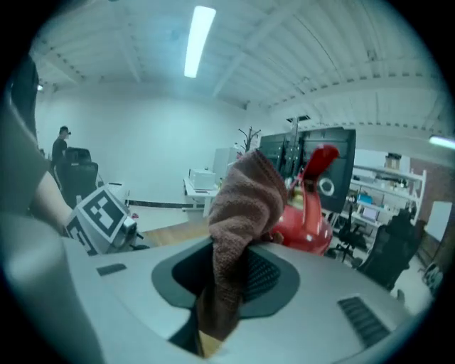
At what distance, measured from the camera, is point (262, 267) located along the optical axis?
61 mm

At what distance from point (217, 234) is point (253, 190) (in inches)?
1.89

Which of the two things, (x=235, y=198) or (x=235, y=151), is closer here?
(x=235, y=198)

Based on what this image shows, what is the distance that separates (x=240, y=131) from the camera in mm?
2525

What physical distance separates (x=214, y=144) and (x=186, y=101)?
45.76 inches

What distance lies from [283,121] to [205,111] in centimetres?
212.9

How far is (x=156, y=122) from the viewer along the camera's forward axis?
181.9 centimetres

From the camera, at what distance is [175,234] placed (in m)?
0.574

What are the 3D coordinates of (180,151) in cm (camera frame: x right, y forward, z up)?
(-96.9, 212.5, 62.3)

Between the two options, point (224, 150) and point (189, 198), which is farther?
point (189, 198)

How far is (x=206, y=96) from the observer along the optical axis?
2.076m

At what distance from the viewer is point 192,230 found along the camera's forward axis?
65.0cm

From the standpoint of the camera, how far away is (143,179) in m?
1.963

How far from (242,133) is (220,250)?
2.802 meters

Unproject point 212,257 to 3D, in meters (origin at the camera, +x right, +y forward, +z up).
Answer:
(-0.013, 0.085, -0.070)

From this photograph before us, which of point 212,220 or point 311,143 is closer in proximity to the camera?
point 212,220

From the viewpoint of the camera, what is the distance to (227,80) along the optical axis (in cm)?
170.5
